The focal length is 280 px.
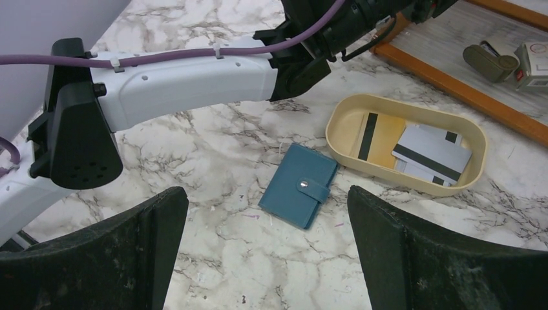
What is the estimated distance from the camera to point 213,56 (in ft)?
0.952

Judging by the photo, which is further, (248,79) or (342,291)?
(342,291)

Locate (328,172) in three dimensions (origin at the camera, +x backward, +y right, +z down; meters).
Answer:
(-0.385, 0.073, 0.021)

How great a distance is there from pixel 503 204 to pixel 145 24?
0.742 metres

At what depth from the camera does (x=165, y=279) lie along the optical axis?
0.398ft

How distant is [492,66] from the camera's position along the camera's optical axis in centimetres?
37.4

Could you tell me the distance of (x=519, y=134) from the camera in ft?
1.205

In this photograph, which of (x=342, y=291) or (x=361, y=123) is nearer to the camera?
(x=342, y=291)

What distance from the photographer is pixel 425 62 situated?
41.0 cm

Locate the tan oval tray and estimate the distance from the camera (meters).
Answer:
[336,139], 0.408 meters

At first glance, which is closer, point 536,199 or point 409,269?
point 409,269

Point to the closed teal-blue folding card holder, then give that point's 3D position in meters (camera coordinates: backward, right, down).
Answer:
(298, 185), at (-0.379, 0.031, 0.039)

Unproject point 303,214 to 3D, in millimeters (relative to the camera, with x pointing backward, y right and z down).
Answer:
(-368, 36, 76)

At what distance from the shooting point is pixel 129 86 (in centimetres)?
25.0

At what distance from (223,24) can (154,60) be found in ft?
1.173

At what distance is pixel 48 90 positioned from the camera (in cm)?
26.7

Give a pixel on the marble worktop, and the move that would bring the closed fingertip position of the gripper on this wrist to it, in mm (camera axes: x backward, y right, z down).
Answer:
[213,161], offset (-299, -94, -11)

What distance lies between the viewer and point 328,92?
0.456 m

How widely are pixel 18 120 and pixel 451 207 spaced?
2.762 feet

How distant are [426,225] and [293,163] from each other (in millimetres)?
309
